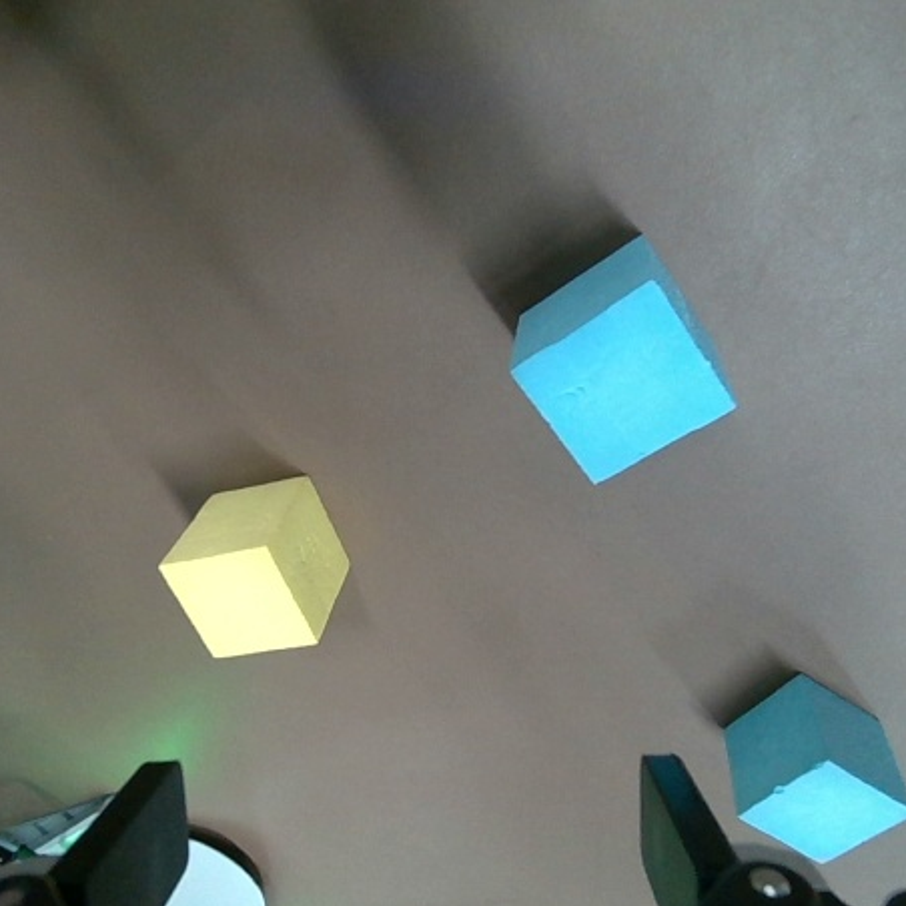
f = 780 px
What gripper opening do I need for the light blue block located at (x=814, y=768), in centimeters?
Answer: 9.0 centimeters.
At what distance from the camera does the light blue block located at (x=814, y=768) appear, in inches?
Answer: 14.6 inches.
